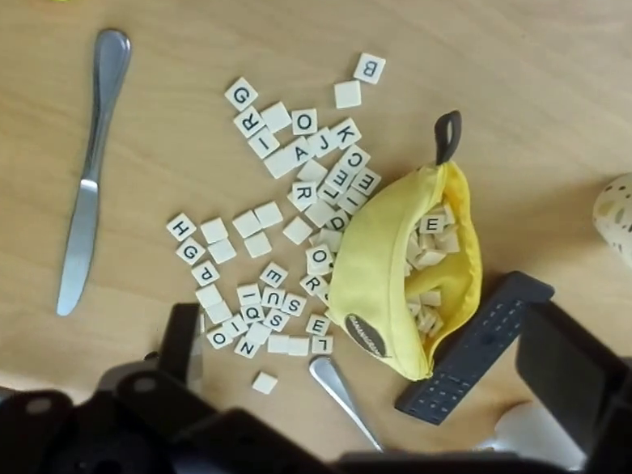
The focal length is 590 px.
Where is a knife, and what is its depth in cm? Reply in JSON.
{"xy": [91, 174], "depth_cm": 47.5}
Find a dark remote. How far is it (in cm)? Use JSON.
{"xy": [472, 352], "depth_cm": 52.0}
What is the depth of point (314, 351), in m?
0.546
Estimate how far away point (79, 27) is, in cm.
43.3
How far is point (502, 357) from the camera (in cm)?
54.7
